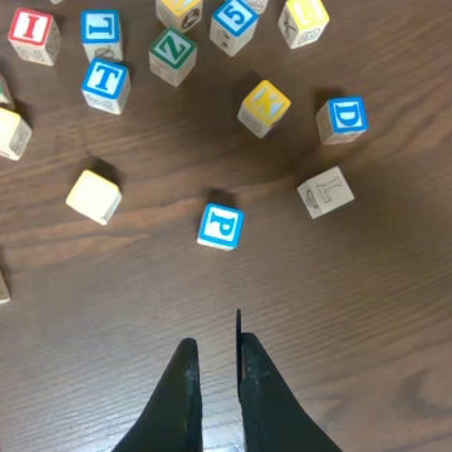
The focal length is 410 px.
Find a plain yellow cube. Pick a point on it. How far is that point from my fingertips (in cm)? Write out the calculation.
Where the fingertips would meet: pixel (209, 373), depth ≈ 9.5 cm
Plain yellow cube: pixel (94, 196), depth ≈ 31.4 cm
Forward = object depth − fingertip depth = 31.4 − 9.5 = 21.9 cm
Right of the fingertips ≈ -8.8 cm
Down from the fingertips ≈ -5.6 cm
Total distance = √(forward² + right² + down²) = √(21.9² + (-8.8)² + (-5.6)²) = 24.3 cm
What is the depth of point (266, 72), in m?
0.379
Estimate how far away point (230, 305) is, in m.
0.342
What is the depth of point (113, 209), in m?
0.337
